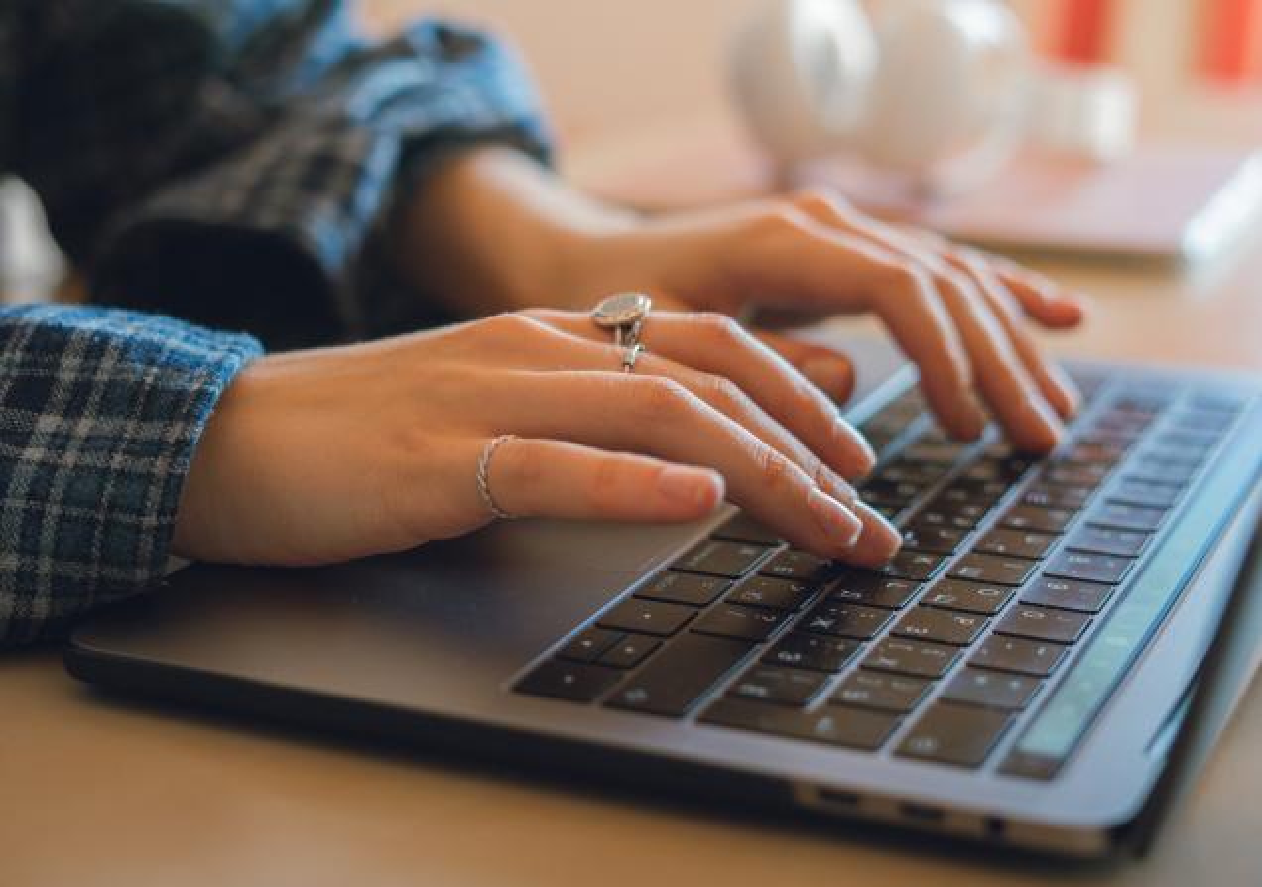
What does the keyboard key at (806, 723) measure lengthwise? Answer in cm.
3.7 cm

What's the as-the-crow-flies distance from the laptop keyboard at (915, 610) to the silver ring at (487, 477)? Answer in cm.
9.8 cm

